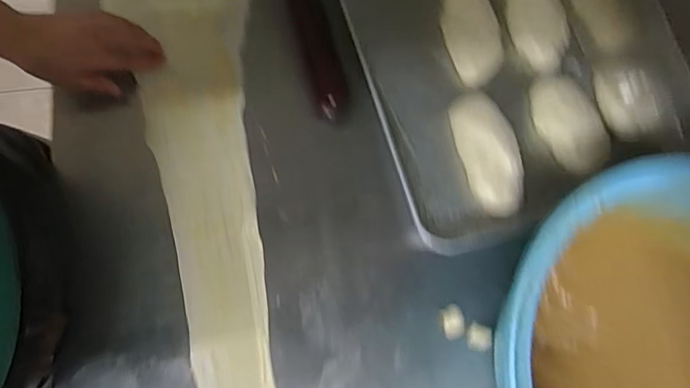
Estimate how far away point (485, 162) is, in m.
0.533
